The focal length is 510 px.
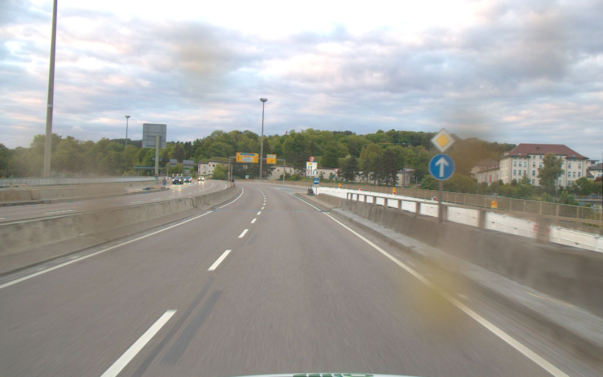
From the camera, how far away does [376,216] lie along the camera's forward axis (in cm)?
2014

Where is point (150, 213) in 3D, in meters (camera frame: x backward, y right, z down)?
(-20.13, -6.20, 1.06)

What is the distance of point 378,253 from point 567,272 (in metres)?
5.87

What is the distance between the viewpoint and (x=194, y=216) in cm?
2512

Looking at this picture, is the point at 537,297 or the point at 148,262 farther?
the point at 148,262

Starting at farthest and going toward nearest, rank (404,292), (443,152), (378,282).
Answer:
(443,152)
(378,282)
(404,292)

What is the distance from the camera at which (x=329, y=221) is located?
74.5 feet

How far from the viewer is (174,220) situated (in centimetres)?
2163

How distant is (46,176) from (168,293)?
219 ft

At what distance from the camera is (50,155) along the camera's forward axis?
66.2 meters

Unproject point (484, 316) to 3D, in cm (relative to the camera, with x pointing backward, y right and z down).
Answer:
(-617, 216, 152)

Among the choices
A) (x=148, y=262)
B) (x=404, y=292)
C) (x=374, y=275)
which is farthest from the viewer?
(x=148, y=262)

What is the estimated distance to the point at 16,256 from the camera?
983 centimetres

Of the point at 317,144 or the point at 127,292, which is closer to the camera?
the point at 127,292

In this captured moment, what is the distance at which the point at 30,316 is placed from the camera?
6008mm

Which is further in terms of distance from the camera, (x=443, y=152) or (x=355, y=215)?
(x=355, y=215)

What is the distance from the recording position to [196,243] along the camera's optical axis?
13.5m

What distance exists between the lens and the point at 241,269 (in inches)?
377

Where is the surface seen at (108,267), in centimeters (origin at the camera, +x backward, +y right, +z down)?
(-954, -372, 147)

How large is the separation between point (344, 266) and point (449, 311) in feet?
12.2

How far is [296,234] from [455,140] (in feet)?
21.6

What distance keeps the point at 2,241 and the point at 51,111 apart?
63.7 metres

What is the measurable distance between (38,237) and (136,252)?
6.78 ft
